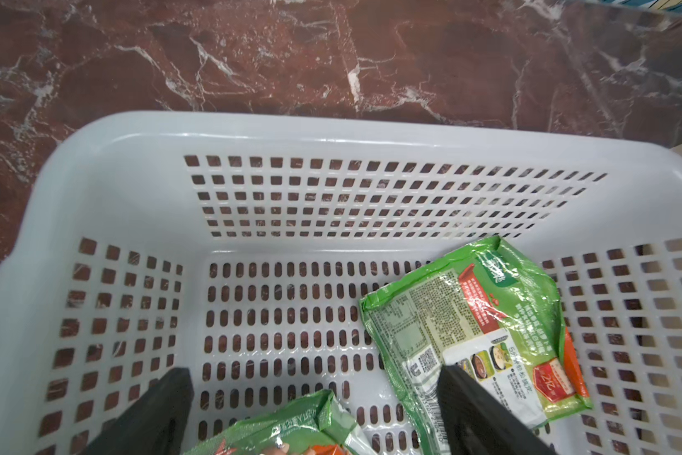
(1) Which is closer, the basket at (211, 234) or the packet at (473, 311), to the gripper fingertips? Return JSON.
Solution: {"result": "basket"}
